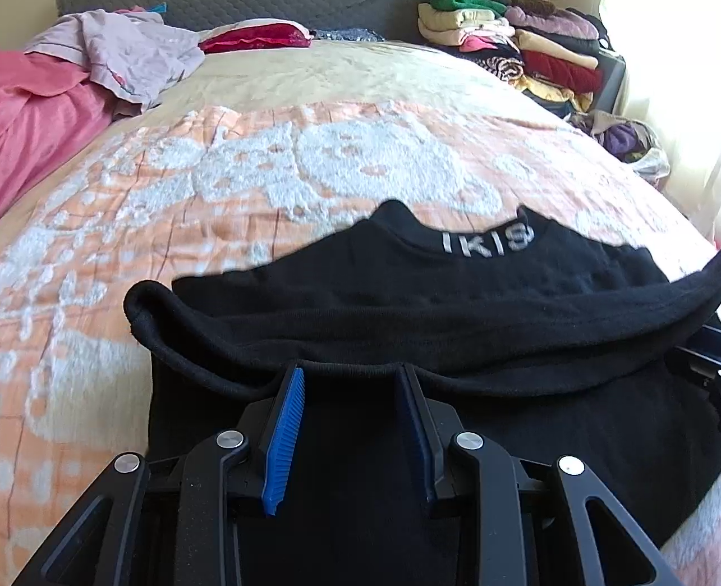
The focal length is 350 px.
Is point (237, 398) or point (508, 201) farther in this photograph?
point (508, 201)

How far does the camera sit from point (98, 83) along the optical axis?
1.350 ft

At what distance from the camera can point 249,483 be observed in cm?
6.3

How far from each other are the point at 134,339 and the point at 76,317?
5.6 cm

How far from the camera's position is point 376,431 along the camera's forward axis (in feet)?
0.446

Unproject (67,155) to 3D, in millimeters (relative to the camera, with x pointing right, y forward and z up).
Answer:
(-458, 364, 217)

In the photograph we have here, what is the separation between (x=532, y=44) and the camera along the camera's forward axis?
1.161 meters

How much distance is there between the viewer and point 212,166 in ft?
1.034

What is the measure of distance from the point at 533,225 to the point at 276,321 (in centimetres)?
21.6

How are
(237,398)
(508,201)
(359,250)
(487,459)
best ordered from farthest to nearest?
(508,201), (359,250), (237,398), (487,459)

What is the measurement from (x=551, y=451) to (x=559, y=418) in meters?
0.019

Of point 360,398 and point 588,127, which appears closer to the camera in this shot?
point 360,398

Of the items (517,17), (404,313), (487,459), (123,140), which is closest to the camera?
(487,459)

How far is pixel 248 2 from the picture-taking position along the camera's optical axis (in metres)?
1.219

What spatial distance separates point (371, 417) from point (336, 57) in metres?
1.063

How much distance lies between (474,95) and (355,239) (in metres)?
0.677

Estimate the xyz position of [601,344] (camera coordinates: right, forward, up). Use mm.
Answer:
(139, 163, -30)

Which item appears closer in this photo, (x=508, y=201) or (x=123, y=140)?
(x=508, y=201)

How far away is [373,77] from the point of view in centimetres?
67.7

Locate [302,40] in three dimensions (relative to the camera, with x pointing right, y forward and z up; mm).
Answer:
(-211, 1045, 957)

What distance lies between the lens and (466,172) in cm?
35.0

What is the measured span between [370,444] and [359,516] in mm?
31

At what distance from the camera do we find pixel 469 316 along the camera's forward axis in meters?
0.167
